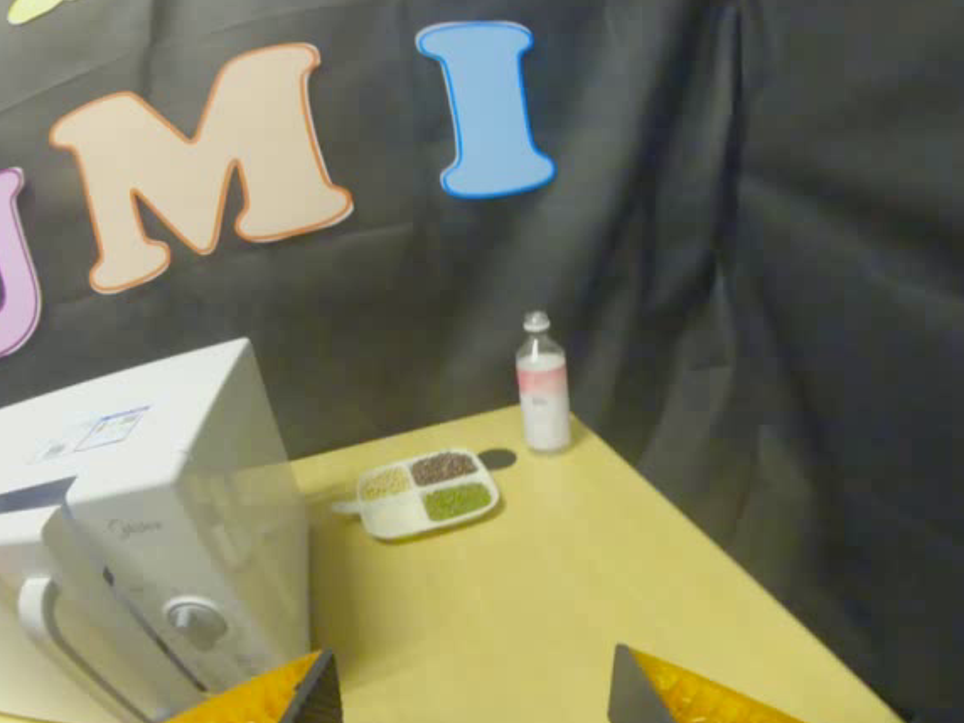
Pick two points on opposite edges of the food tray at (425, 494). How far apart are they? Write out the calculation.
Actual size ≈ 16.9 cm
Opposite edges: (348, 513), (490, 477)
Apparent size = √((490 − 348)² + (513 − 477)²) = 146 px
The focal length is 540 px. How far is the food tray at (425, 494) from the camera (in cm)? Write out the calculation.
Depth = focal length × actual size / apparent size = 540 × 16.9 / 146 = 62.5 cm
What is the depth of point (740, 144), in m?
0.619
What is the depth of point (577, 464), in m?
0.631
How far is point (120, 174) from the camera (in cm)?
49.2
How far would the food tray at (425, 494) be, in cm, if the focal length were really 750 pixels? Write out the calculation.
Depth = focal length × actual size / apparent size = 750 × 16.9 / 146 = 86.8 cm
